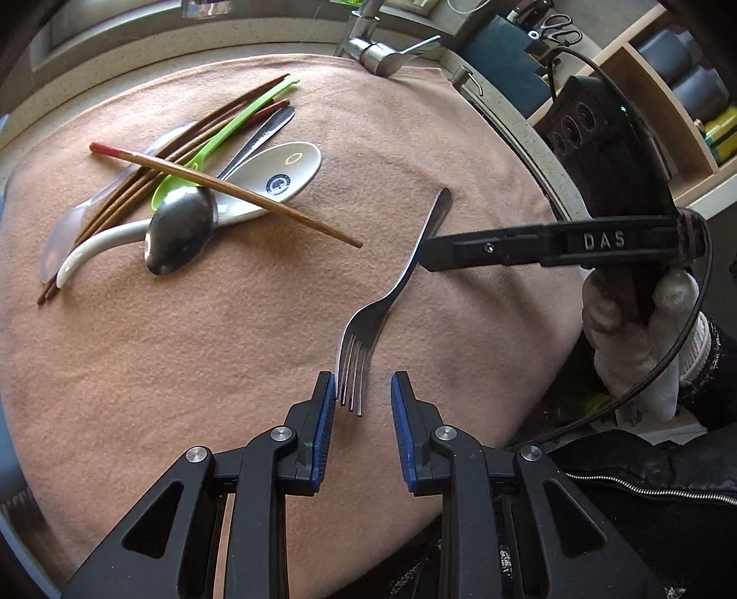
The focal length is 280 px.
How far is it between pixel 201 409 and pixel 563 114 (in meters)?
0.265

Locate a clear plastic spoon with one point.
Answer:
[60,240]

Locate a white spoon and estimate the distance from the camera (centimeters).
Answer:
(281, 175), 14.7 centimeters

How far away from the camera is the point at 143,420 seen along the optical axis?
95mm

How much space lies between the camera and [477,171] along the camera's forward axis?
237 millimetres

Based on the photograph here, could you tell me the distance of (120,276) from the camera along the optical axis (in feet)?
0.357

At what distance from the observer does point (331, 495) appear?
118mm

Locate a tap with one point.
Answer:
(373, 50)

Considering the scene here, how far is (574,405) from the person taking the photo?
902 millimetres

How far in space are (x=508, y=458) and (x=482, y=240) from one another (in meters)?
0.103

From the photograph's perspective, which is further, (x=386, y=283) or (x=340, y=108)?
(x=340, y=108)

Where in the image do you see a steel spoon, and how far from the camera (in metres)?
[180, 235], 0.117 metres

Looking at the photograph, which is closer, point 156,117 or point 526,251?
point 526,251

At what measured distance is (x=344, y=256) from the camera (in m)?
0.159

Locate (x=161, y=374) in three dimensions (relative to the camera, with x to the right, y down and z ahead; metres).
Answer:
(-0.095, 0.032, 0.106)

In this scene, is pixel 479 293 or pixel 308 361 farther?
pixel 479 293

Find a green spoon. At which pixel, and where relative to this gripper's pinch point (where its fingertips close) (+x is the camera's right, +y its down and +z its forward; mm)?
(221,138), offset (-91, -143, 11)

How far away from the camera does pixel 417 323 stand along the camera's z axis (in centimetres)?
16.3

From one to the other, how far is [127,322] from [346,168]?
16.6cm

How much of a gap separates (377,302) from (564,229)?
104mm

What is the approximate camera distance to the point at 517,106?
0.409 meters

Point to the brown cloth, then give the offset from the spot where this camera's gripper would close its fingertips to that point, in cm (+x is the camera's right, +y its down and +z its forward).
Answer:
(230, 368), offset (-6.2, -0.6, -1.0)

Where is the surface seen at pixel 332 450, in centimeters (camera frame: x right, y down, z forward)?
(-1.5, 7.0, 12.6)
